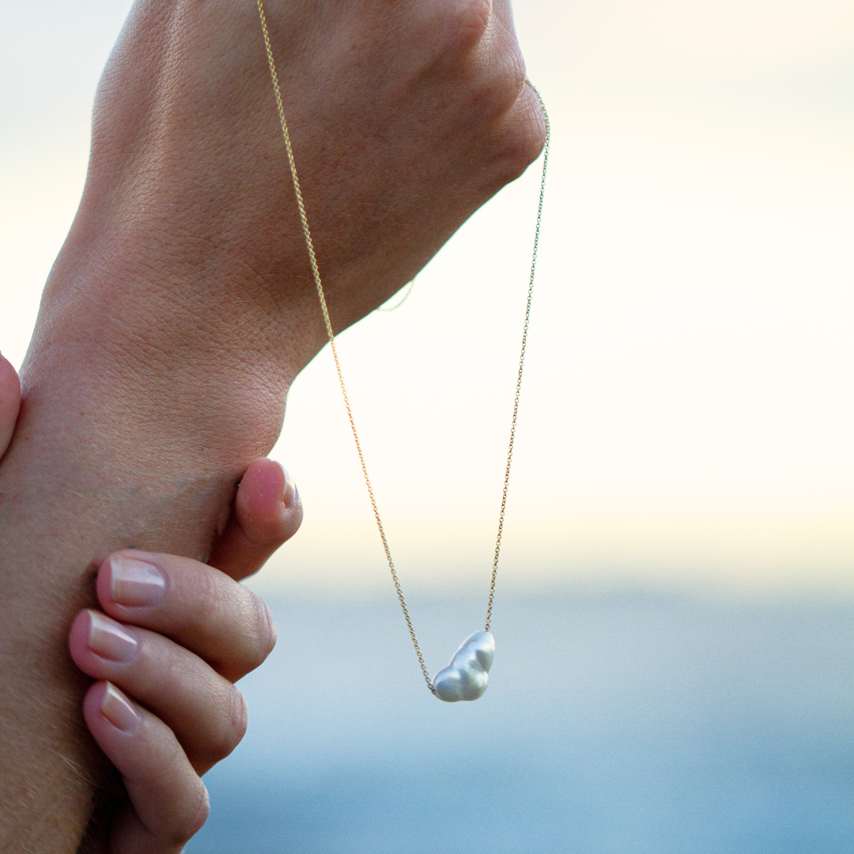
> Please compute the straight-line distance between the pearl pendant located at (466,670) and the spot at (212,718). Measure in centimeters. A rough figure will do. Answer in a sentence.
The distance is about 7 centimetres.
> When you look at this photo, can you tell me which of the two, the spot at (485,38) or the pearl pendant, is positioned farther away from the camera that took it? Answer in a sentence.
It's the pearl pendant.
> What's the camera's distance to the spot at (162,394) (centimeters)? A rough figure will do. Answer in a sentence.
I'd estimate 25 centimetres.
> Find the distance between the spot at (212,718) and the camera. Measure in centimeters. A rough figure will do. Tell me briefly.
Depth: 25 centimetres.
> Range to the spot at (236,88) (centimeters)? A rough figure will do. Tell me briefly.
25 centimetres from the camera.
